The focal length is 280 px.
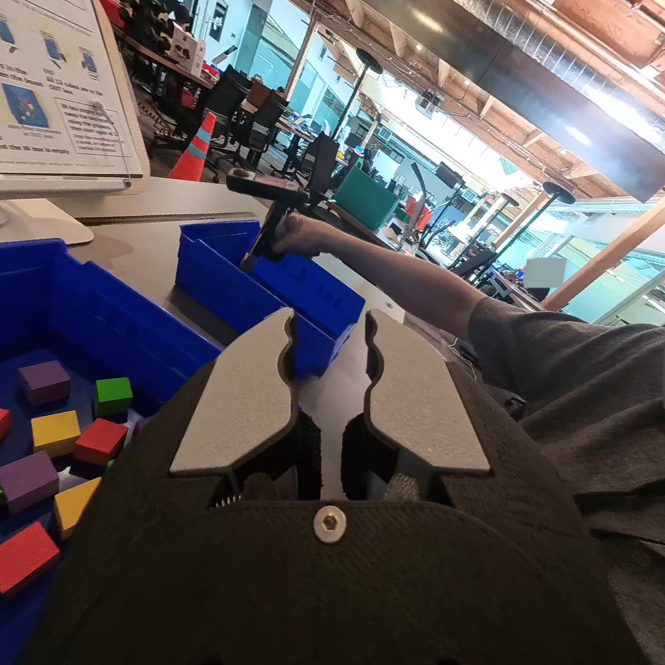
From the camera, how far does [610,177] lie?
11.061ft

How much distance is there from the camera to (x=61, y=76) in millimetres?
313

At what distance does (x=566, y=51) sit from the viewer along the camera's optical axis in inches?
106.54

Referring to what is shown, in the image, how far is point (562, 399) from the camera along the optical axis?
0.341 meters

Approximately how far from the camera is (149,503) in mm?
56

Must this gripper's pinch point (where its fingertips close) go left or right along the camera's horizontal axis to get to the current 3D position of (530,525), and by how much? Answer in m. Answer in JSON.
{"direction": "right", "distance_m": 0.038}

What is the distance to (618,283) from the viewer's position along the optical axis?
161.48 inches

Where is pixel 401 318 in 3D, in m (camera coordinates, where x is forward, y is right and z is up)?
(0.905, 0.224, 0.044)

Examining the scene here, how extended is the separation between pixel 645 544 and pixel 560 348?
206 mm

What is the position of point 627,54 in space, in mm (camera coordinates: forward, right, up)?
(2811, 2968, 2800)

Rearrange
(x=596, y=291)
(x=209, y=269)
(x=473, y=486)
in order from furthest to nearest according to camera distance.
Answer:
(x=596, y=291), (x=209, y=269), (x=473, y=486)

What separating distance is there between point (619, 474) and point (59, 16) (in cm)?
75.8

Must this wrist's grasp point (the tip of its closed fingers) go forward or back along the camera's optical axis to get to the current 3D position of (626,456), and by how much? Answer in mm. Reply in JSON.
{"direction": "forward", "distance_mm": 134}

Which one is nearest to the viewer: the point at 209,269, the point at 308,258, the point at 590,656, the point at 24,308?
the point at 590,656

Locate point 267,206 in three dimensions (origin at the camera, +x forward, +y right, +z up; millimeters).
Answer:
(3449, -807, 1561)

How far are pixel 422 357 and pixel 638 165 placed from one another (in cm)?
501.7

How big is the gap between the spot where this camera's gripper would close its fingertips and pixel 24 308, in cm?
31.6

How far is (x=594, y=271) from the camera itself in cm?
344.2

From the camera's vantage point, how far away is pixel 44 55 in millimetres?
298

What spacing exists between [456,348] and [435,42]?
3.725 metres

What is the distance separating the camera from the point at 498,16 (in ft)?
9.019

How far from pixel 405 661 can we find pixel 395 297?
0.462 m

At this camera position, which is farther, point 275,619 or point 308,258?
point 308,258

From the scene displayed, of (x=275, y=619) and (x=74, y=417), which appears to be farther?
(x=74, y=417)

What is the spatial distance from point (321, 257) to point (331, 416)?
2.106 ft

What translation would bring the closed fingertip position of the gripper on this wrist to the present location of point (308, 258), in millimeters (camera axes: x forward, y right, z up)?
(428, -49, 141)

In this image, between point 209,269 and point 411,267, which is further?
point 411,267
